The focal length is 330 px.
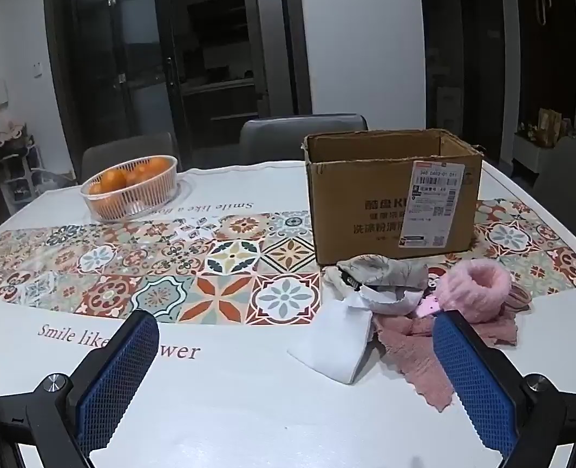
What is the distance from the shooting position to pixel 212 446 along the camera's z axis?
0.815ft

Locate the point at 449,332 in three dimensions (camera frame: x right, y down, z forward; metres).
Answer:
(0.052, 0.033, 0.097)

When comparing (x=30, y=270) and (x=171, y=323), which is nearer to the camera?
(x=171, y=323)

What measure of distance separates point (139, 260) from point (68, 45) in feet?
6.32

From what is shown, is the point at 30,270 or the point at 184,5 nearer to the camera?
the point at 30,270

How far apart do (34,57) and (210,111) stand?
210.4 centimetres

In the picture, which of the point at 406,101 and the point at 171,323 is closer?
the point at 171,323

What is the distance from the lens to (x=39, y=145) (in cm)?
175.4

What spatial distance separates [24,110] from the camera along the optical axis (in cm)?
162.1

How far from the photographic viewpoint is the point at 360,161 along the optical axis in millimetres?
380

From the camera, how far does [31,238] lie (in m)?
0.66

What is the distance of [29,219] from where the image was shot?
773 mm

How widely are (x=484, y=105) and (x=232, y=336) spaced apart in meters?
3.40

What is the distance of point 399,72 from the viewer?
56.08 inches

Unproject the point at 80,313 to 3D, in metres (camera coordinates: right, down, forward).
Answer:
(-0.306, 0.121, 0.415)

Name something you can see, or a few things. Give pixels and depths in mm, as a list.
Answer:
- grey garment (380,275): 335 mm
- open cardboard box (394,196): 402 mm
- pink knitted cloth (413,357): 284 mm
- table (212,435): 258 mm
- white cloth (337,345): 316 mm
- fluffy pink headband (475,285): 288 mm

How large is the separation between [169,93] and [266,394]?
1762mm

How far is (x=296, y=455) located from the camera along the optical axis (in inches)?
9.35
